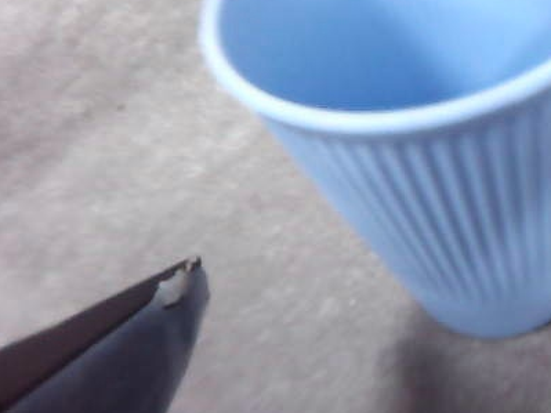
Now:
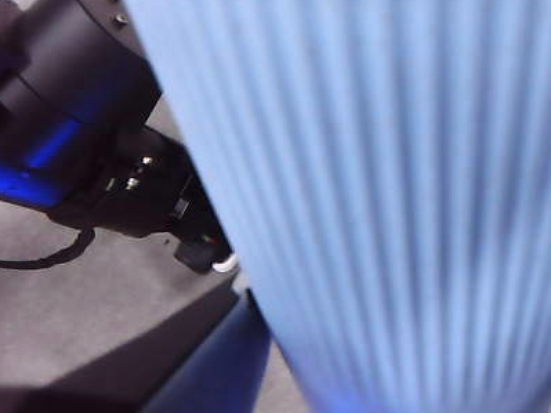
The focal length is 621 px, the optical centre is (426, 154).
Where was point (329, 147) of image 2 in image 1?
moved
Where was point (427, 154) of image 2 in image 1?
moved
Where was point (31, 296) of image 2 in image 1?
out of view
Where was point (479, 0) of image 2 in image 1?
moved
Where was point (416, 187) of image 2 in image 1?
moved
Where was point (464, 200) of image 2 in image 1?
moved
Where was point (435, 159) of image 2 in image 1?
moved
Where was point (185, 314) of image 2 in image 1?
on the gripper
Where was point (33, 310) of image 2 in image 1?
out of view
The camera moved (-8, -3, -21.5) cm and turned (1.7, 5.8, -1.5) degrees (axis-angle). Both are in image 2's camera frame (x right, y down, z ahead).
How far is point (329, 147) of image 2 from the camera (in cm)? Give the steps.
Match in image 1: it moved, so can't triangulate
Estimated depth ≈ 6.3 cm
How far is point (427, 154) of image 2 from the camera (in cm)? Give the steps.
Match in image 1: it moved, so can't triangulate
Estimated depth ≈ 6.3 cm
